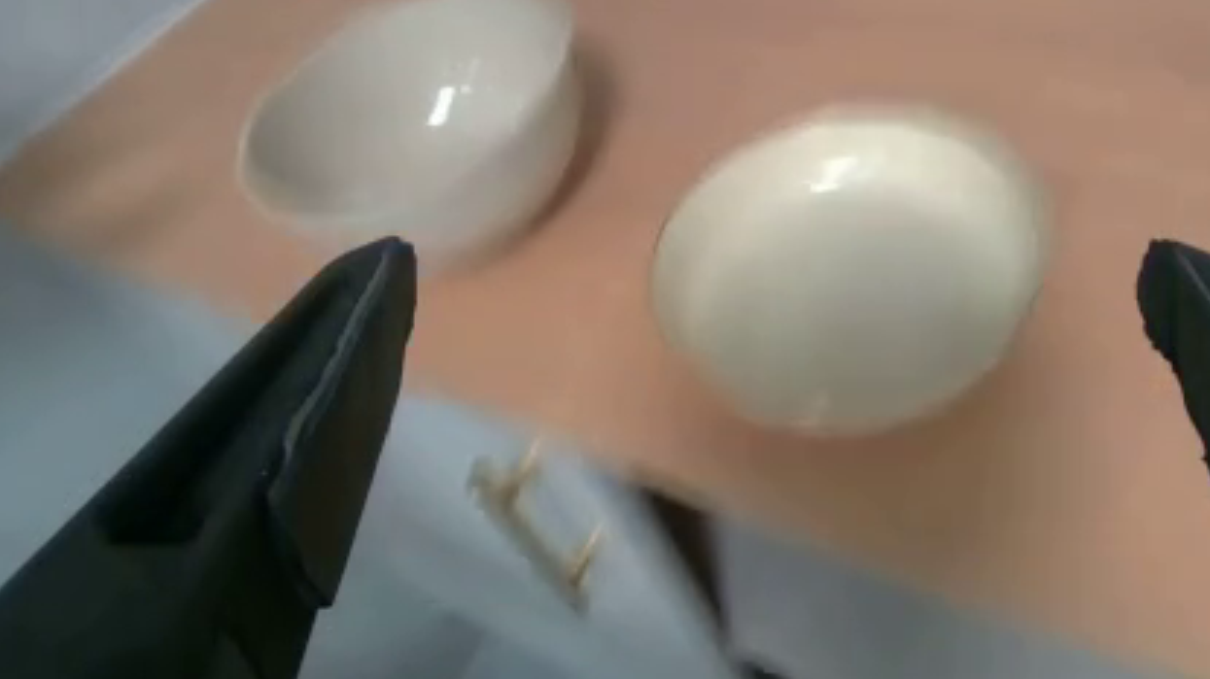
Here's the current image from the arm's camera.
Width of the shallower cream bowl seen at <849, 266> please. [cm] 13.3 cm
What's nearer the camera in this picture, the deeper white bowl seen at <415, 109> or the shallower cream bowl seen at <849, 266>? The shallower cream bowl
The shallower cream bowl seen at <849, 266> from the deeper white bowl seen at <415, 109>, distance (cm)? 23.5 cm
